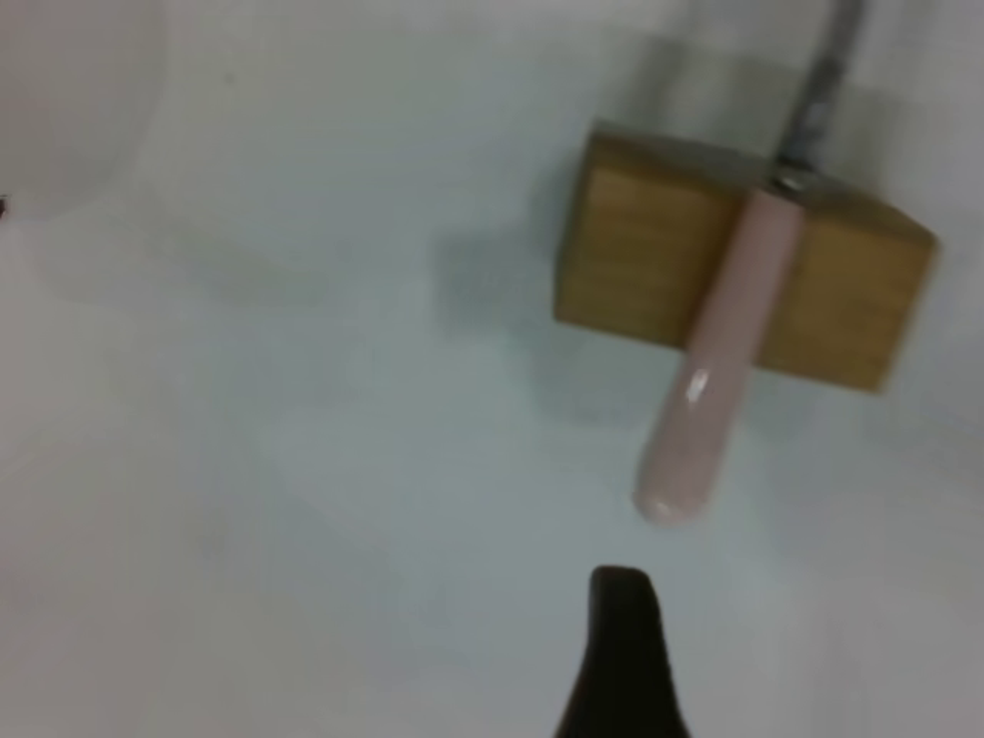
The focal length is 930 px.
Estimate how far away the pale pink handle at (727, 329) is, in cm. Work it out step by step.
True span ≈ 6.5 cm
Edges: (661, 522), (774, 196)
Apparent span = sqrt((774 - 661)^2 + (522 - 196)^2) = 345 px
Distance = focal length * true span / apparent span = 930 * 6.5 / 345 = 17.5 cm
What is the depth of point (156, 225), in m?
0.214
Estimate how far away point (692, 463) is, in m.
0.176
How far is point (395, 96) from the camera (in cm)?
19.9
